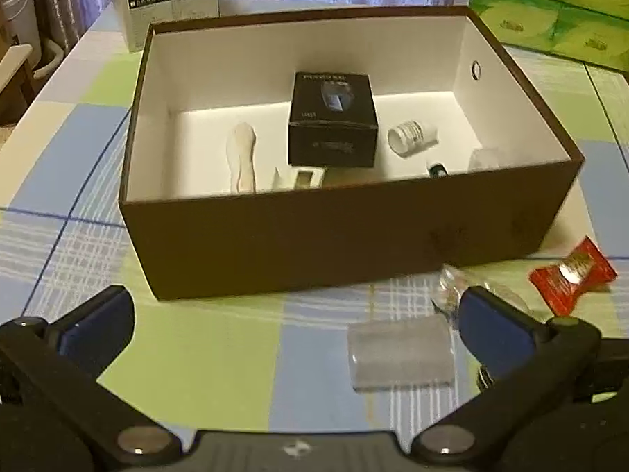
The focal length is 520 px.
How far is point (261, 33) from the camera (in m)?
0.52
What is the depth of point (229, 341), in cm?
37.9
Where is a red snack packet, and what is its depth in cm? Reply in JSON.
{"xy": [584, 268], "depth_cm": 38.7}
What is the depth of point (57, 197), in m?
0.48
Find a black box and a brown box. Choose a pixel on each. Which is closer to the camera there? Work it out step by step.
Black box: pixel (333, 121), depth ≈ 45.0 cm
Brown box: pixel (388, 218), depth ≈ 36.1 cm
Depths: 36.1 < 45.0
Answer: brown box
